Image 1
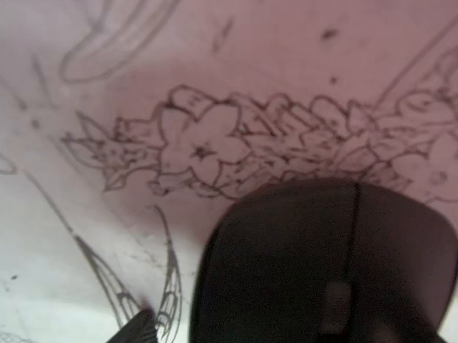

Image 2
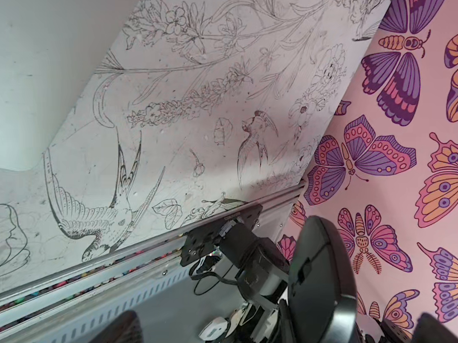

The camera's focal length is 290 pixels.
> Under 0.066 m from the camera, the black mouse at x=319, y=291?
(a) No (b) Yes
(a)
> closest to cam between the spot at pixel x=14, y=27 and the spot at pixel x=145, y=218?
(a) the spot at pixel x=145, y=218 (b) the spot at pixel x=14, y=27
(b)
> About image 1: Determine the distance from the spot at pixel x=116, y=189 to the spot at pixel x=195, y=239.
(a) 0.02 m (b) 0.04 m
(a)
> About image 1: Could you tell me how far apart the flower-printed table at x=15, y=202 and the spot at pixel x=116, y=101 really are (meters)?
0.04 m
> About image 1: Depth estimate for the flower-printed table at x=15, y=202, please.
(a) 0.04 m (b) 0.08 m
(b)
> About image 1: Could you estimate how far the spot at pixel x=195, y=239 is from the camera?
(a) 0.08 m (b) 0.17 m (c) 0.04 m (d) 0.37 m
(a)
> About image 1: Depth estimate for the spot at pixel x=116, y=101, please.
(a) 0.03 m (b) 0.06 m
(b)
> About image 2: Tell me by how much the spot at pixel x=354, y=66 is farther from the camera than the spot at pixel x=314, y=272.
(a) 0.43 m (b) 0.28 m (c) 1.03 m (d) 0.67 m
(a)
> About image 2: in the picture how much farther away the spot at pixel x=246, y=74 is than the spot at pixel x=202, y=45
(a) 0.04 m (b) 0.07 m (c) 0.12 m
(b)
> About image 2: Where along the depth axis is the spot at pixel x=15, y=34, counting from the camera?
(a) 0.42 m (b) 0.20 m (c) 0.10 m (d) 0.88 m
(b)
